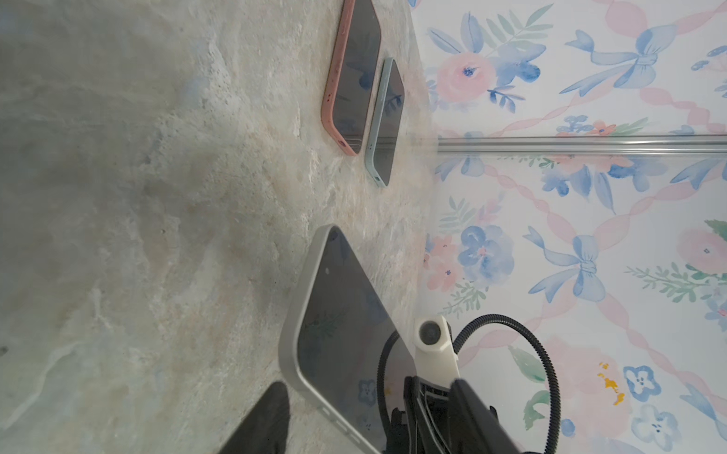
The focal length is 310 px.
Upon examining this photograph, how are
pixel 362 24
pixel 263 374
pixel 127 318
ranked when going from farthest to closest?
pixel 362 24
pixel 263 374
pixel 127 318

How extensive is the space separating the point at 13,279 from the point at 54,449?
0.06 m

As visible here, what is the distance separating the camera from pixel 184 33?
14.8 cm

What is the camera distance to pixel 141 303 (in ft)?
0.47

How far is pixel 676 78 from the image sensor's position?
22.23 inches

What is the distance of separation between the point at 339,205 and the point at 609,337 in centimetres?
69.3

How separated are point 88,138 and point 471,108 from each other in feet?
2.52

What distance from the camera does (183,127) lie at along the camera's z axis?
153 mm

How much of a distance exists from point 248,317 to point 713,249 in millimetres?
921

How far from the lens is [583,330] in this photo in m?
0.68

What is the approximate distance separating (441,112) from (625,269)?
535 mm

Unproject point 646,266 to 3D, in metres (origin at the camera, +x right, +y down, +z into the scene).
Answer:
(0.620, 0.080, 0.677)

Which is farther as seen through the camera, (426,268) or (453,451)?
(426,268)

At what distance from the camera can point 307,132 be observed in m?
0.25

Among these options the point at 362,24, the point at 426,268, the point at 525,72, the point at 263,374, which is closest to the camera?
the point at 263,374

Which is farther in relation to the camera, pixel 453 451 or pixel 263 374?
pixel 263 374

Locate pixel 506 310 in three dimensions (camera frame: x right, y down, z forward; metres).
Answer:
(0.341, 0.186, 0.746)

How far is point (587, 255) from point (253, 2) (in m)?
0.82

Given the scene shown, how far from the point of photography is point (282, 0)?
0.21m

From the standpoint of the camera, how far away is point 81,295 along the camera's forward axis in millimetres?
121

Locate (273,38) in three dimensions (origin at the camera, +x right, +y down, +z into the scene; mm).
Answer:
(-59, -117, 205)

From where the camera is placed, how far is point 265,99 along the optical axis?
0.667 ft

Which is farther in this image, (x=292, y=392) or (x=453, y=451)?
(x=292, y=392)
